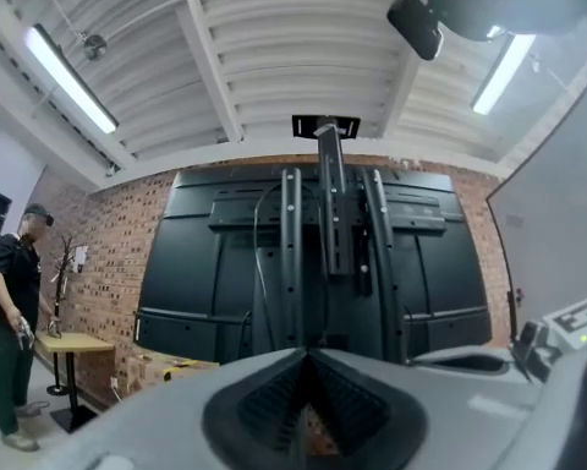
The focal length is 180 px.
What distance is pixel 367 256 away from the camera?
1.481ft

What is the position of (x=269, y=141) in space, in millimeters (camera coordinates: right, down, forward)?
(-229, -910, 1726)

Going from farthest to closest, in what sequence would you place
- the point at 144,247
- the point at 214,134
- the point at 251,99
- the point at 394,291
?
1. the point at 214,134
2. the point at 251,99
3. the point at 144,247
4. the point at 394,291

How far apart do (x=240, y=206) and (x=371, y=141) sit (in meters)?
1.684

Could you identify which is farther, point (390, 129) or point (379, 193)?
point (390, 129)

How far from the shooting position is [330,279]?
43.4 centimetres

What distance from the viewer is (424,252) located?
1.626 feet

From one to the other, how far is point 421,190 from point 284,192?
1.731 ft

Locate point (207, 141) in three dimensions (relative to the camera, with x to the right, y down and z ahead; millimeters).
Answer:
(-966, -1079, 1926)

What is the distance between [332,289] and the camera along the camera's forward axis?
423 millimetres

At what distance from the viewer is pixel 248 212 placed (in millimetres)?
471

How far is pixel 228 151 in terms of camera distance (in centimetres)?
172.1

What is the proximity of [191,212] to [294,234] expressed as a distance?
0.405 meters

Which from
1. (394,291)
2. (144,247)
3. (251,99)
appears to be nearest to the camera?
(394,291)

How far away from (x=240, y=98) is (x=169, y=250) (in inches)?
64.45

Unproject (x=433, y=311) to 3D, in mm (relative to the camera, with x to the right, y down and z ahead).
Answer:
(394, 204, 415)

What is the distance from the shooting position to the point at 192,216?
1.898ft

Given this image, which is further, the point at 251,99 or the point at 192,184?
the point at 251,99

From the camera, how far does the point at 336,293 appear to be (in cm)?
41.9

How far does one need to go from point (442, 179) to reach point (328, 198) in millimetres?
589

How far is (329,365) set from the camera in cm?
8.2

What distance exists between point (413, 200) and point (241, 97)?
1.745m
